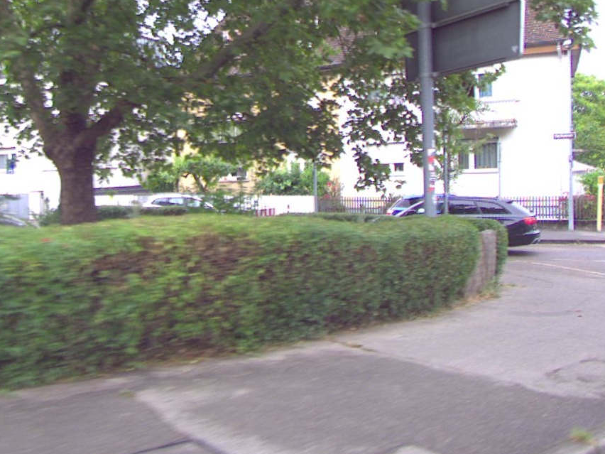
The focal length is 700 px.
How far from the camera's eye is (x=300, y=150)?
1152 centimetres

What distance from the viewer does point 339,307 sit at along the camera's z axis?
7159mm

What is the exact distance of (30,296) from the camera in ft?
14.7

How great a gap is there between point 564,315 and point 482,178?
22.3m

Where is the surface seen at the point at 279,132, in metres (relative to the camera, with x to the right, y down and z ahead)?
(-0.38, -1.45, 11.38)

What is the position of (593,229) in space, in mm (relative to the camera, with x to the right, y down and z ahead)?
(9159, 51, 25099)

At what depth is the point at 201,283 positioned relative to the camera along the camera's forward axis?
545 centimetres

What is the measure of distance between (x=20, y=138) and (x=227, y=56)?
4876 millimetres

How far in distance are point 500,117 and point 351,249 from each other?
2402 cm

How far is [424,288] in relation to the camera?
27.4 ft

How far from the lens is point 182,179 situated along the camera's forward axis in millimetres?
35040

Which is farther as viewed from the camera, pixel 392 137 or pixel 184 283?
pixel 392 137

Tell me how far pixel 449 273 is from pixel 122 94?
14.8 ft

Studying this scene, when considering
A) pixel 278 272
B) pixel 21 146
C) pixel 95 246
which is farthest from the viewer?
pixel 21 146

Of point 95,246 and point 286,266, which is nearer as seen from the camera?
point 95,246

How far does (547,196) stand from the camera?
30096 mm

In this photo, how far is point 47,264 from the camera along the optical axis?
15.2ft

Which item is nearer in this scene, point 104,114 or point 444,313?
point 444,313

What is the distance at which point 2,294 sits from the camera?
4.31m

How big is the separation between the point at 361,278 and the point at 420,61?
4379 millimetres

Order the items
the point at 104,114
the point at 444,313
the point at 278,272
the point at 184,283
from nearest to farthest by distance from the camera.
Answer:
the point at 184,283 → the point at 278,272 → the point at 444,313 → the point at 104,114

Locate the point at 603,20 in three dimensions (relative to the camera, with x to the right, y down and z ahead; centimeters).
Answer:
(393, -267, 1033)

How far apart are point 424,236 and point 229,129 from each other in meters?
8.28
